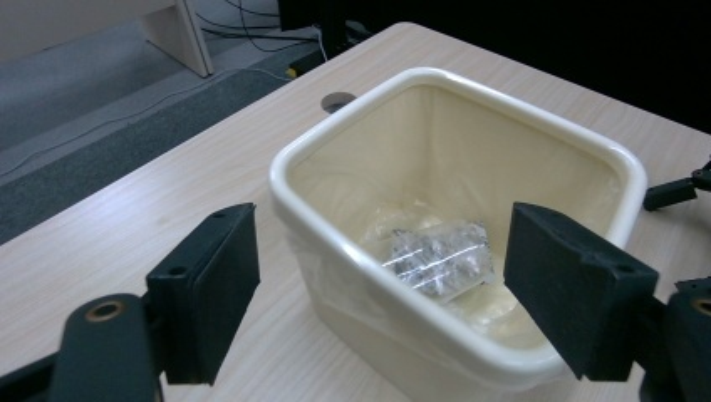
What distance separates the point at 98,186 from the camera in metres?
1.219

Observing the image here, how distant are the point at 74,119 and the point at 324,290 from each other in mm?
1719

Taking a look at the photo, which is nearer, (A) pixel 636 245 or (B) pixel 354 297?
(B) pixel 354 297

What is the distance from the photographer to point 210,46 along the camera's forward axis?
1.806m

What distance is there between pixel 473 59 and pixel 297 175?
0.445m

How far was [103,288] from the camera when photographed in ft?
0.999

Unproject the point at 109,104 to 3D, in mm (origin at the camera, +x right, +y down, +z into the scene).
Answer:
(-1023, -402, 1510)

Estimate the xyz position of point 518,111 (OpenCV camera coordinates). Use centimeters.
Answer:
(10.4, -5.6, 22.6)

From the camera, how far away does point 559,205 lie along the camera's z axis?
0.244 meters

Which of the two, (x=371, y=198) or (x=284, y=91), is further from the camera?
(x=284, y=91)

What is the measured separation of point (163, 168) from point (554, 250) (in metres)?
0.407

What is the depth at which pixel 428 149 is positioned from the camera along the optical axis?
0.294 metres

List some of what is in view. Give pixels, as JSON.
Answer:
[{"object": "crinkled clear packet", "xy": [440, 255]}]

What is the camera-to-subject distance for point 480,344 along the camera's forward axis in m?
0.132

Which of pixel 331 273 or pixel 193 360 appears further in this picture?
pixel 331 273

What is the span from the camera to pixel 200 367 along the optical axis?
69 millimetres

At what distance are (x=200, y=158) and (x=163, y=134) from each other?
45.27 inches

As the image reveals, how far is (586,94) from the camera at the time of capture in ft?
1.593
